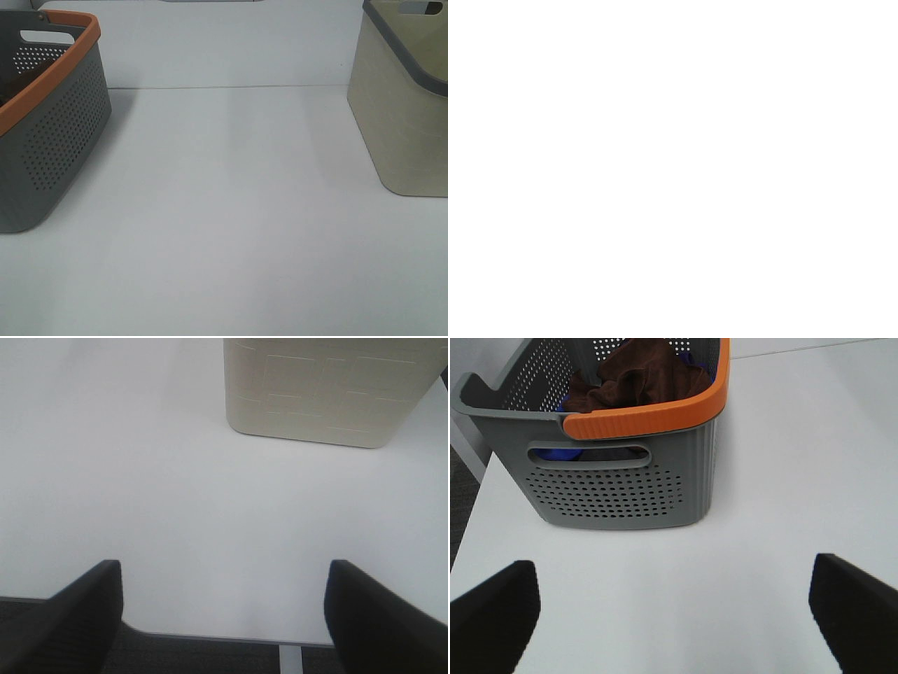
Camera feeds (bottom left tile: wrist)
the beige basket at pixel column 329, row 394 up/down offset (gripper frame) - up by 4.4 centimetres
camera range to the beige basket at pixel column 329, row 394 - 31.0 centimetres
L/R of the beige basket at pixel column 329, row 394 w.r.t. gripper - right
